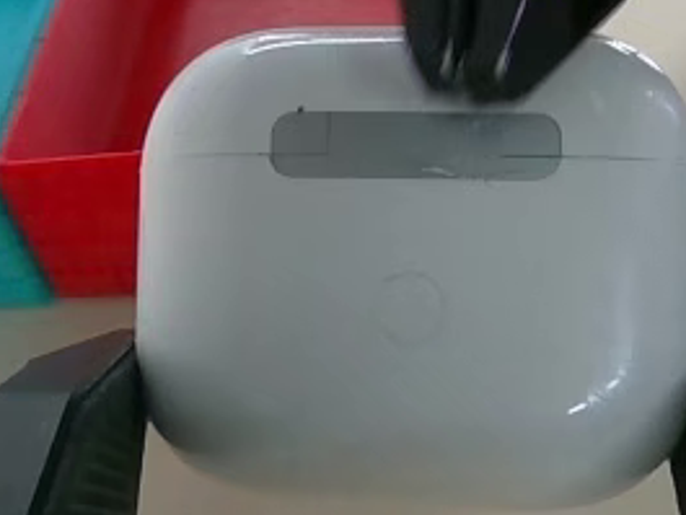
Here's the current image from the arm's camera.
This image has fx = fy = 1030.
closer to camera (the white case at (423, 267) vs pixel (53, 210)):
The white case at (423, 267)
pixel (273, 187) z-depth:
9.2 cm
camera range to pixel (177, 420):
9.3 cm
